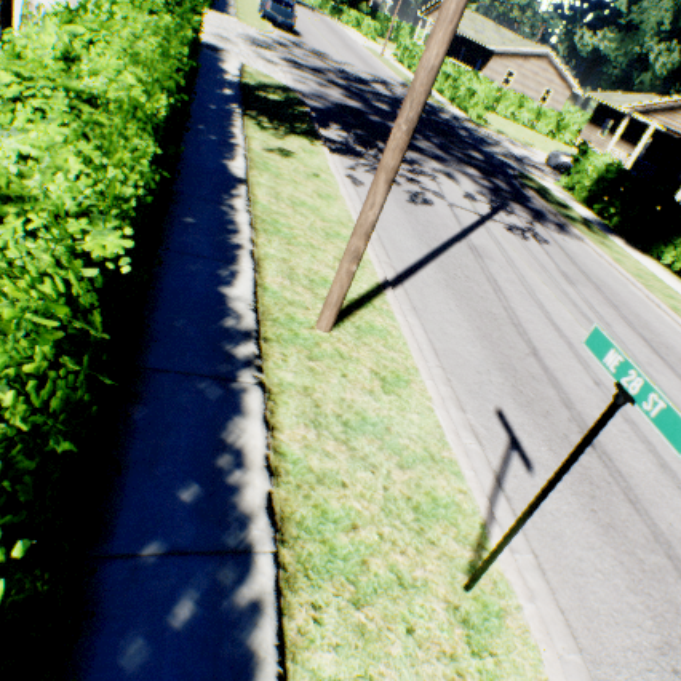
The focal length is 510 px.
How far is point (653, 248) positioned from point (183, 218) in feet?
55.2

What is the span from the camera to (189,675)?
309cm

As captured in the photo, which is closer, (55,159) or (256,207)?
(55,159)

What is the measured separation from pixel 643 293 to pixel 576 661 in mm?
11982

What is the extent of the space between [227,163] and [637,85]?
86.1 meters

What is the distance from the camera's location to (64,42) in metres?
5.00

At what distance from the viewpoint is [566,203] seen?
763 inches

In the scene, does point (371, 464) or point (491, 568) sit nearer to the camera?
point (491, 568)

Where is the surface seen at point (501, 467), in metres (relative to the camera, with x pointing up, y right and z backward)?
(-1.38, 1.78, -5.50)

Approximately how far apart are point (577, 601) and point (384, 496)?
1957 mm

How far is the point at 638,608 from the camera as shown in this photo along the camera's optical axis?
4.55 m

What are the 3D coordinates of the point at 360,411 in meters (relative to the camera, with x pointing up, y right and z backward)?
(-0.72, 0.23, -5.31)

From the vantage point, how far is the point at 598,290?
1196 centimetres

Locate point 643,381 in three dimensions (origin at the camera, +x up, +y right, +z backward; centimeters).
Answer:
(-23, 176, -278)

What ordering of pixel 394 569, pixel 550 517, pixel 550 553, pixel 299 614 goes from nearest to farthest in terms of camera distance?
pixel 299 614
pixel 394 569
pixel 550 553
pixel 550 517

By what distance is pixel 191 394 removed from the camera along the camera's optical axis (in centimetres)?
478

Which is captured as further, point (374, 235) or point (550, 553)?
point (374, 235)

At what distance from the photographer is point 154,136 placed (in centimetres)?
480

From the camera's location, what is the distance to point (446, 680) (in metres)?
3.45

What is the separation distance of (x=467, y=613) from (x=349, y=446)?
5.56 ft

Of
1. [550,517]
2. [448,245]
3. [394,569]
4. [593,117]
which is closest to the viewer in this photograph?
[394,569]

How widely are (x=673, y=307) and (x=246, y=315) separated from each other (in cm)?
1217

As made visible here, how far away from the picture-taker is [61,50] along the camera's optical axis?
5047mm
